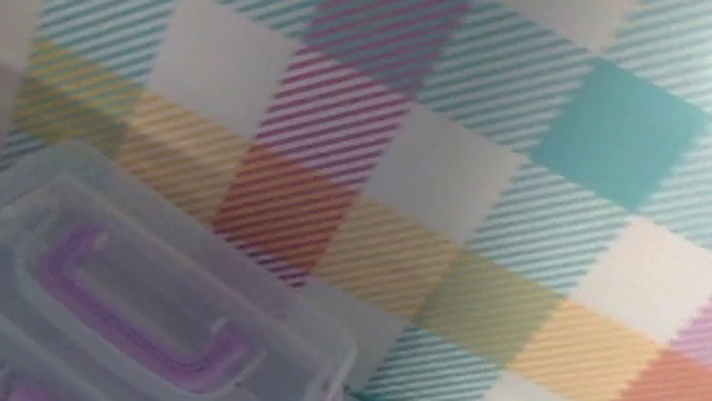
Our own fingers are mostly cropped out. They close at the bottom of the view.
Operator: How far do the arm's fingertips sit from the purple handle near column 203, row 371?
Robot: roughly 35.8cm
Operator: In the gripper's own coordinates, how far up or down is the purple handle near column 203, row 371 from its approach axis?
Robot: down by 24.9cm
